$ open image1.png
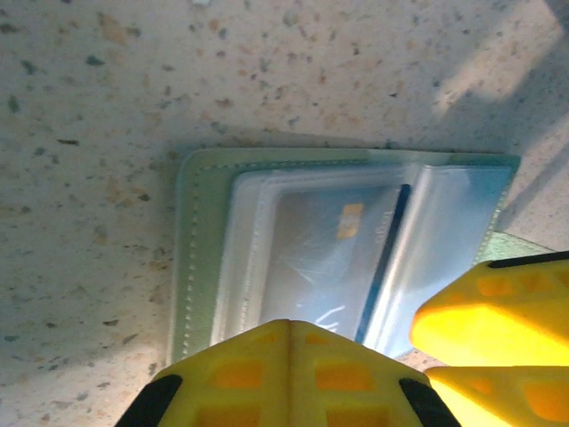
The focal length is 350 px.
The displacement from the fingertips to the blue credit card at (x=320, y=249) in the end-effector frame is 1.0cm right, 1.3cm up and 2.5cm forward.
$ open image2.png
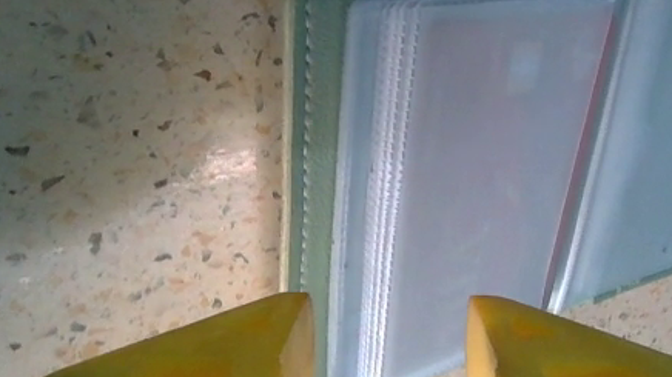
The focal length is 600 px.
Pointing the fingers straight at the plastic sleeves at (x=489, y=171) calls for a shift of 2.2cm right and 0.1cm up.
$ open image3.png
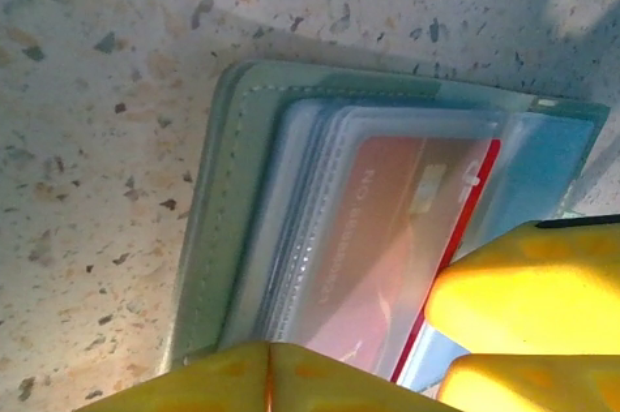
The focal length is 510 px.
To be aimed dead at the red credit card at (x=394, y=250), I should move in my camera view up.
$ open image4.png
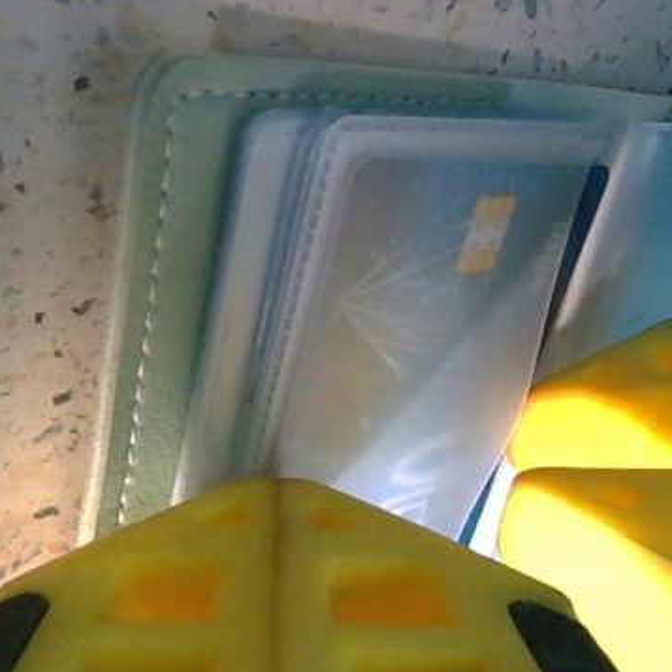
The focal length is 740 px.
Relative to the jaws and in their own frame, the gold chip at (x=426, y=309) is 2.1cm right, 1.9cm up and 2.0cm forward.
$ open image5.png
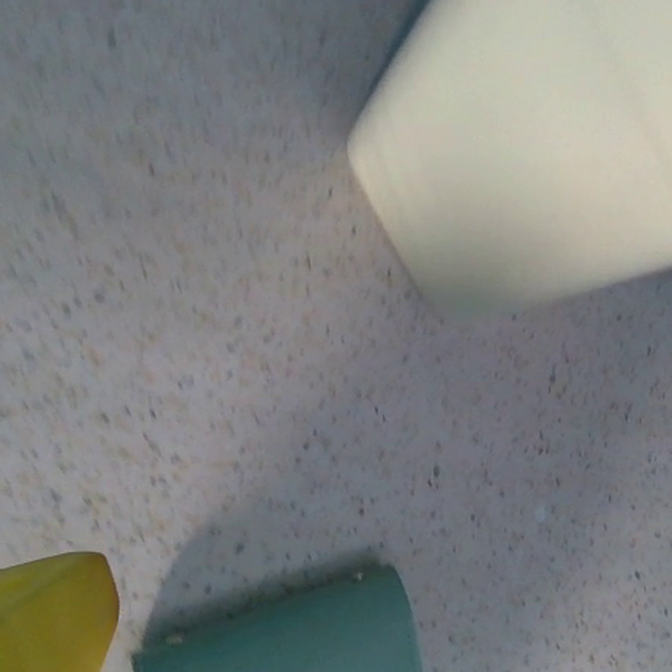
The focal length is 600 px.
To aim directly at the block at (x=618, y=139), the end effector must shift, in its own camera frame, up.
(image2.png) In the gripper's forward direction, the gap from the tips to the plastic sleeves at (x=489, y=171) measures 4.3cm.
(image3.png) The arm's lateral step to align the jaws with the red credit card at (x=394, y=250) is 2.7cm right.
